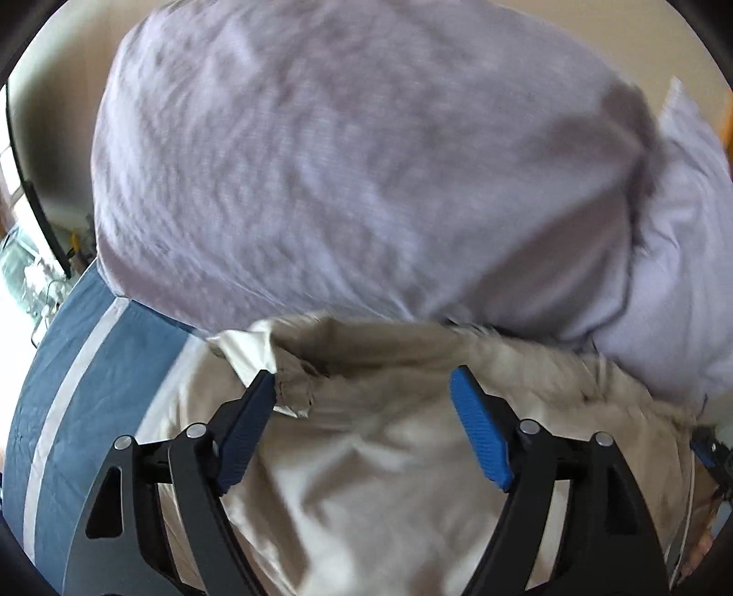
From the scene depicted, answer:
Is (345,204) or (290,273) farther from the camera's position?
(290,273)

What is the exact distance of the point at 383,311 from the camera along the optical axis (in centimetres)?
24.6

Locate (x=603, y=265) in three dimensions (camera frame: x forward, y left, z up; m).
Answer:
(0.205, -0.234, 0.035)

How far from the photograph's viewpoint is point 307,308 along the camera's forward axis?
26.3 cm

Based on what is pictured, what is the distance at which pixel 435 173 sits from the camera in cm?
17.3

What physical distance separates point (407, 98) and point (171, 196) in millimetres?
214

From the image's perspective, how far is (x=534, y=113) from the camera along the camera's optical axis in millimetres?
138

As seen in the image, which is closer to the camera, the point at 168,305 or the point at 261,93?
the point at 261,93

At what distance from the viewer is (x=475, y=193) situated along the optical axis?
0.18m

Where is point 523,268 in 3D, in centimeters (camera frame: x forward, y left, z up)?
(21.5, -13.4, 2.8)

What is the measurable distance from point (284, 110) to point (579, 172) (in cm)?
23.0

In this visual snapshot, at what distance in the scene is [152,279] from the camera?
259 mm

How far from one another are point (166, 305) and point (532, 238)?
0.38m

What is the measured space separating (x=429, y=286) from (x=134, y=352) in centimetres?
32.1

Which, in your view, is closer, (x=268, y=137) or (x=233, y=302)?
(x=268, y=137)

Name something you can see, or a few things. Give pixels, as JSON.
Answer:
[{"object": "blue bedsheet", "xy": [68, 366]}, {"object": "bright window", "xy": [9, 169]}, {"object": "cloth", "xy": [288, 394]}, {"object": "beige garment", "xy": [376, 458]}]

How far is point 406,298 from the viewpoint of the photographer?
0.753 ft

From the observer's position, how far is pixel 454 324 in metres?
0.25
